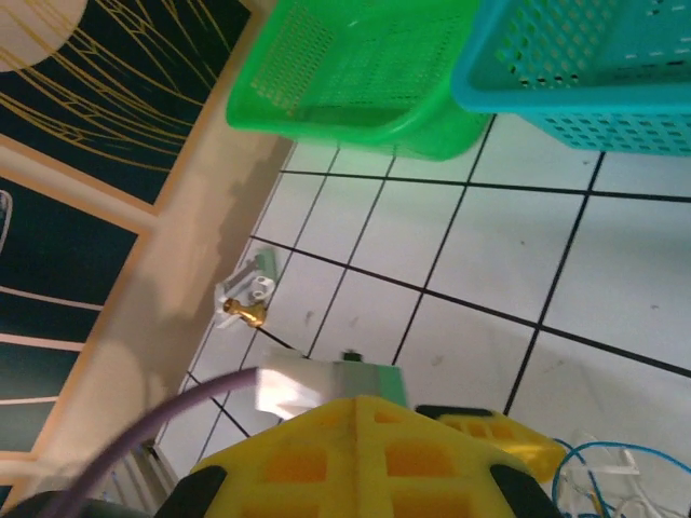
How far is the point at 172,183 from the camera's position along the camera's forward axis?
0.582 m

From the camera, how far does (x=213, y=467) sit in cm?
6.4

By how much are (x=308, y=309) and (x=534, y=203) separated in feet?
0.794

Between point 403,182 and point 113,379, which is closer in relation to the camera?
point 403,182

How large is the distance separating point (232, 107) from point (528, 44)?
14.84 inches

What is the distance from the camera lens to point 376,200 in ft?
1.450

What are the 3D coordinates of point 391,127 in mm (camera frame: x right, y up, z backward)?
(33, 98, -308)

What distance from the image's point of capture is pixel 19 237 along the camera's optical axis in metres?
0.487

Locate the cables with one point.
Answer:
[621,473]

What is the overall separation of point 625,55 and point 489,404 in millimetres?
269

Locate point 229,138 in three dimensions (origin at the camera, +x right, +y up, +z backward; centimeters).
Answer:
(-16.8, 18.2, -61.9)

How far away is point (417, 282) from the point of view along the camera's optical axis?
1.203 feet

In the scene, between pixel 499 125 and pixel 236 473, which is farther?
pixel 499 125

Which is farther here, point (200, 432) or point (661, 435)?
point (200, 432)

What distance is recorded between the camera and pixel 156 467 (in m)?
0.552

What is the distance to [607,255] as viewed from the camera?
0.271 metres

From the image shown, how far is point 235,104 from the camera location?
549 mm

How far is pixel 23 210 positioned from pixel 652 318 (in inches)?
23.77
